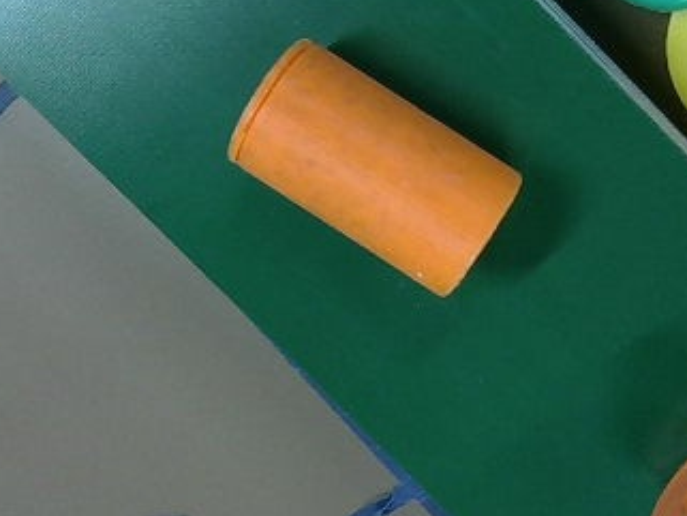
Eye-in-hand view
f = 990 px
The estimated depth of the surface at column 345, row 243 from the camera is 33.6 cm.
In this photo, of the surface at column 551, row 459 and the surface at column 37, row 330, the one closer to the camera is the surface at column 551, row 459.
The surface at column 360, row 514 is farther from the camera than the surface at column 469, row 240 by 14.6 cm.
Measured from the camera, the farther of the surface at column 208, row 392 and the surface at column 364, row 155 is the surface at column 208, row 392.
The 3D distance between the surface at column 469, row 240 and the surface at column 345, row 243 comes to 5.6 cm.
